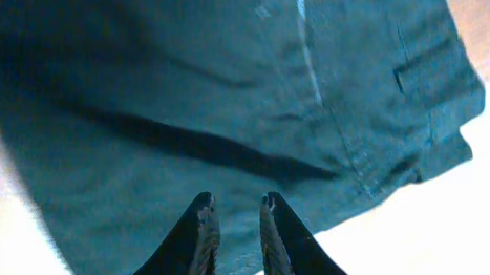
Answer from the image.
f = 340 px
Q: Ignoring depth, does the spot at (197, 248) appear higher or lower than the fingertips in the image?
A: Lower
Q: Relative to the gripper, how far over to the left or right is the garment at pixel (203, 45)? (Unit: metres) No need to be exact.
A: Left 0.02 metres
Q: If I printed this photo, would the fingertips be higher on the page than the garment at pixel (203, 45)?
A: No
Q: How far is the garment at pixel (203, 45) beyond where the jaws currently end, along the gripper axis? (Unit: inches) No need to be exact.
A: 4 inches
